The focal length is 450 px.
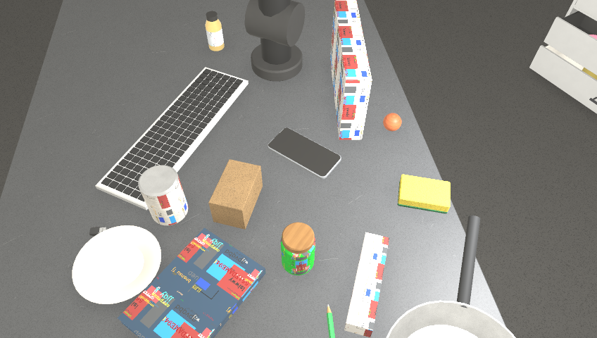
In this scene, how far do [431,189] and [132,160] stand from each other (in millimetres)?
648

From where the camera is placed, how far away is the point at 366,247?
0.84 metres

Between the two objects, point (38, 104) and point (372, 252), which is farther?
point (38, 104)

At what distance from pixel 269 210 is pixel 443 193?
0.36m

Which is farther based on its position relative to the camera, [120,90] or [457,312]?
[120,90]

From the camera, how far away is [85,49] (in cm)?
126.6

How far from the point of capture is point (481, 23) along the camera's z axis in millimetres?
2505

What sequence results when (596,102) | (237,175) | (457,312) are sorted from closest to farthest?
(457,312) < (237,175) < (596,102)

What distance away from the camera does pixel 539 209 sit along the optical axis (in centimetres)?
173.8

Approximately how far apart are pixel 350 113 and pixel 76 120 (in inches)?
25.93

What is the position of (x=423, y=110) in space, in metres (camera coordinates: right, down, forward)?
(0.573, -0.270, 2.074)

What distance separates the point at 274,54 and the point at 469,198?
40.89 inches

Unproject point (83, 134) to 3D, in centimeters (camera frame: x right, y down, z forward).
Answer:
(-50.7, -8.2, 106.6)

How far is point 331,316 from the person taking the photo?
31.11 inches

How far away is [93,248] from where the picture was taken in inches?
34.02

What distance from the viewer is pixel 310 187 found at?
973 millimetres

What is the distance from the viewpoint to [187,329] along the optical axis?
2.492 feet
